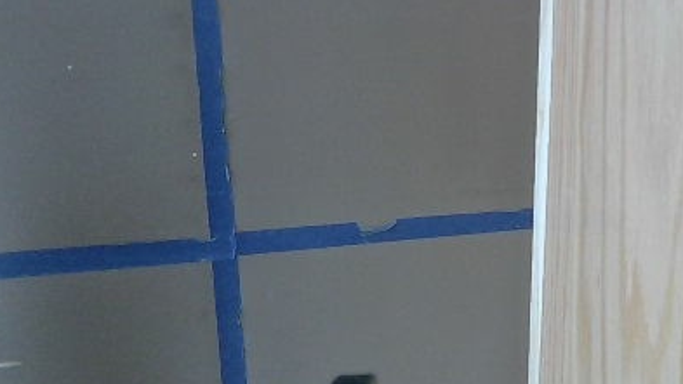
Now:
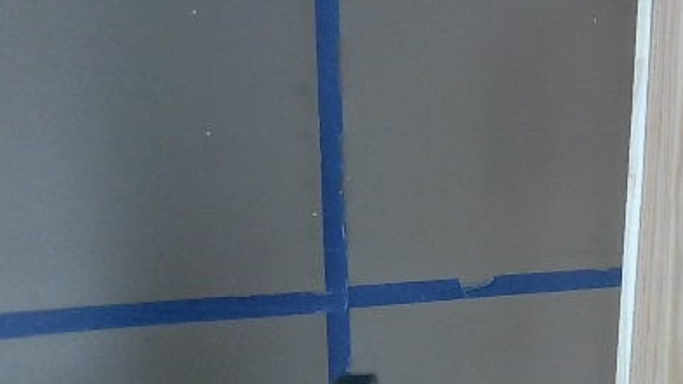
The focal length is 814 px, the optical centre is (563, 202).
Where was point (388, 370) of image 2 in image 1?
[285, 321]
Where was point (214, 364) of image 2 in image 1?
[89, 317]
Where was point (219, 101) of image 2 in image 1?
[81, 32]
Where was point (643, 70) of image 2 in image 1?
out of view
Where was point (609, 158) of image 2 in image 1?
[515, 94]
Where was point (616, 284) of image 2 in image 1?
[526, 226]
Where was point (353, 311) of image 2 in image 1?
[242, 259]
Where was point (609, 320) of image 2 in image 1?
[520, 264]
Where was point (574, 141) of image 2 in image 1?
[477, 76]
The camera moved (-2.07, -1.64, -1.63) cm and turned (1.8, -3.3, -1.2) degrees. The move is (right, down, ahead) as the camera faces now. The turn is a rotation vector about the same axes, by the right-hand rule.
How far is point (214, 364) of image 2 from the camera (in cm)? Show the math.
In image 1: (89, 317)
Lens distortion: small
Corrected for the turn = (89, 317) rotated by (-1.8, 3.3, 1.2) degrees = (145, 330)
Shift in x = 145 - 214 = -69 px
Pixels from centre = 145 - 563 = -418 px
Depth = (focal length × move right - pixels from centre × move ahead) / shift = (814 × (-2.07) - (-418) × (-1.63)) / (-69) = (-1684.98 - 681.34) / (-69) = -2366.32 / (-69) = 34.3 cm
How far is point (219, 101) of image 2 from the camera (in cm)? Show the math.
In image 1: (81, 32)
Lens distortion: small
Corrected for the turn = (81, 32) rotated by (-1.8, 3.3, 1.2) degrees = (148, 54)
Shift in x = 148 - 219 = -71 px
Pixels from centre = 148 - 563 = -415 px
Depth = (focal length × move right - pixels from centre × move ahead) / shift = (814 × (-2.07) - (-415) × (-1.63)) / (-71) = (-1684.98 - 676.45) / (-71) = -2361.43 / (-71) = 33.3 cm
